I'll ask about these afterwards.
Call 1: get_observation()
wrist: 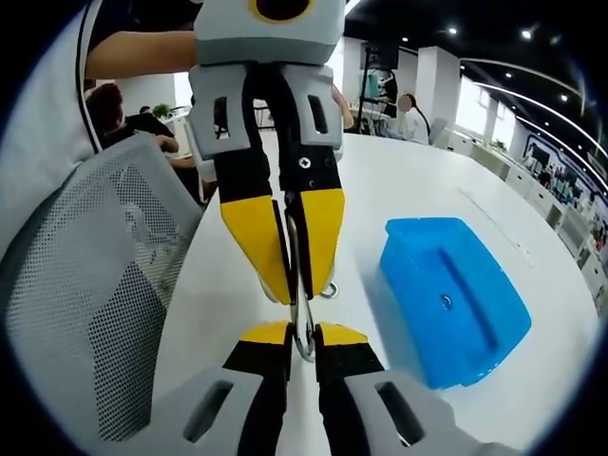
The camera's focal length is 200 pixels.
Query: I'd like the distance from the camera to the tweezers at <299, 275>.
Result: 8.7 centimetres
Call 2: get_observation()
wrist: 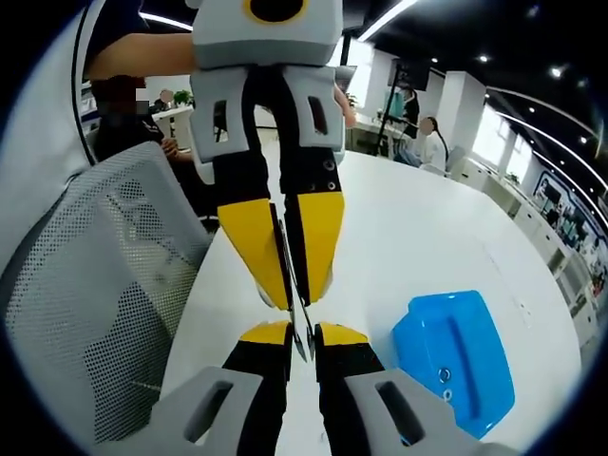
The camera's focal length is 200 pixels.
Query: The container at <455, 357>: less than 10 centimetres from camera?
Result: No
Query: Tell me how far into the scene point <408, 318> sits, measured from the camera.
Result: 16.0 centimetres
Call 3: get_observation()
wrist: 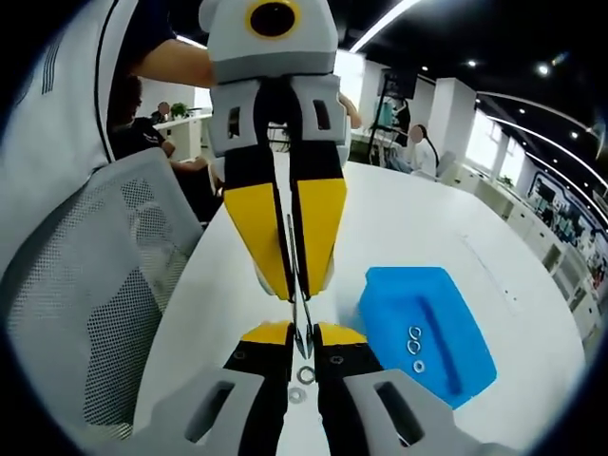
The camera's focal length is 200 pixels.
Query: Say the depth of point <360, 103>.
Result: 348.7 centimetres
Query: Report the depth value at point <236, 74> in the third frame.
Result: 9.2 centimetres
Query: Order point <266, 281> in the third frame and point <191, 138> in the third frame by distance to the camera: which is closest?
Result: Point <266, 281> in the third frame
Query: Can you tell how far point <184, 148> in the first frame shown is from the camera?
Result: 273.2 centimetres
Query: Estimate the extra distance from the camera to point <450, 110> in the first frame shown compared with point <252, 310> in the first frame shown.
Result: 260.7 centimetres
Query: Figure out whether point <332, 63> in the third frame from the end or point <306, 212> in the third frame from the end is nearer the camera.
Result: Point <306, 212> in the third frame from the end
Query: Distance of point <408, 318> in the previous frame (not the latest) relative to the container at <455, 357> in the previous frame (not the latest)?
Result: 10.6 centimetres
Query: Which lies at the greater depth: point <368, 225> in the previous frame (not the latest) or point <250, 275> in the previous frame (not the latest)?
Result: Point <368, 225> in the previous frame (not the latest)
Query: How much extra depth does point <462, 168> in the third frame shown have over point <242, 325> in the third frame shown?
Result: 237.7 centimetres
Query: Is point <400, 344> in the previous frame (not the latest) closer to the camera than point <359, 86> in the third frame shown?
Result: Yes
